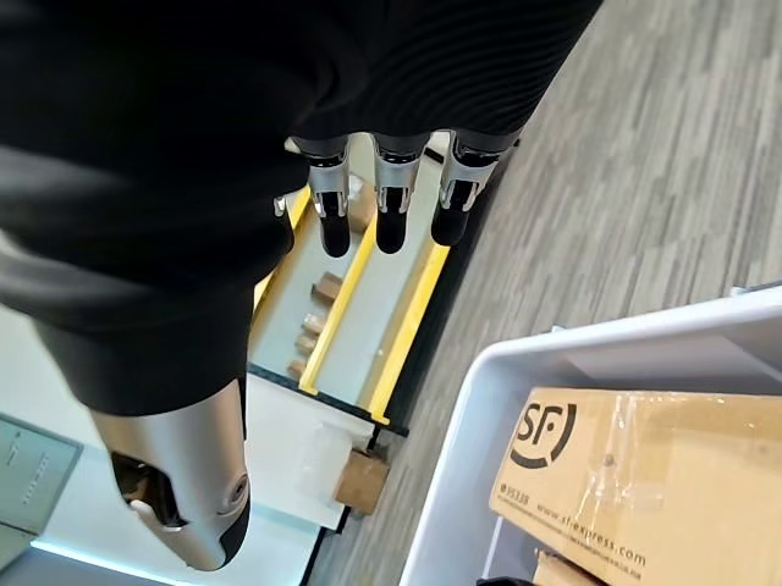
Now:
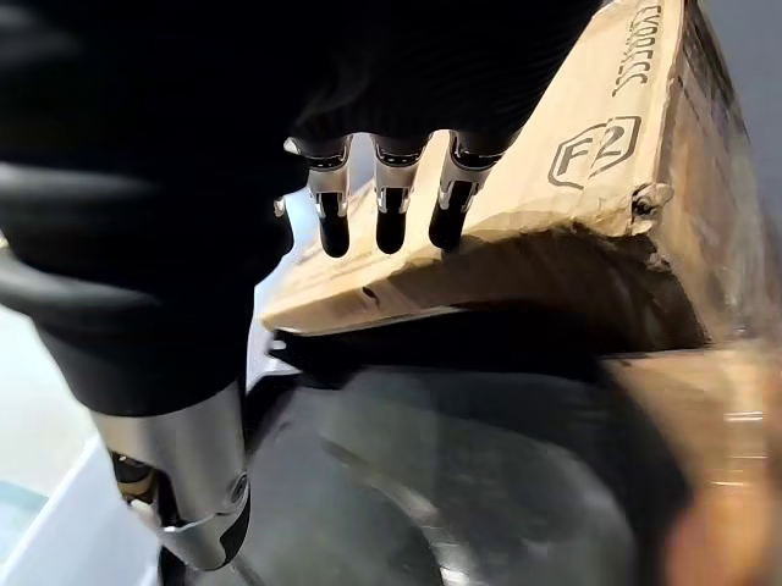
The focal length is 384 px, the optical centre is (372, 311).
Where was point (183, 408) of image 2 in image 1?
on the gripper
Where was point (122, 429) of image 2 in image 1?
on the gripper
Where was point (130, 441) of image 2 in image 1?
on the gripper
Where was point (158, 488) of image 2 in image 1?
on the gripper
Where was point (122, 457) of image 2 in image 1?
on the gripper
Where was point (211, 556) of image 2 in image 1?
on the gripper
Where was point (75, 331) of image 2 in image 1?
on the gripper
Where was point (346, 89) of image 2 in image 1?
on the gripper
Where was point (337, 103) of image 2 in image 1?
on the gripper
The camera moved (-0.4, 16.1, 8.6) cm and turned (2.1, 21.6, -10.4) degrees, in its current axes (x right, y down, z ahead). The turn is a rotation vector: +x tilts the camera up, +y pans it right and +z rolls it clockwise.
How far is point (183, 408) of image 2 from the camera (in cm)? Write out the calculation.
In image 1: it moves with the camera, so can't triangulate
Estimated depth ≈ 6.7 cm
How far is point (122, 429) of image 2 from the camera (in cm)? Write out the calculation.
In image 1: it moves with the camera, so can't triangulate
Estimated depth ≈ 6.8 cm
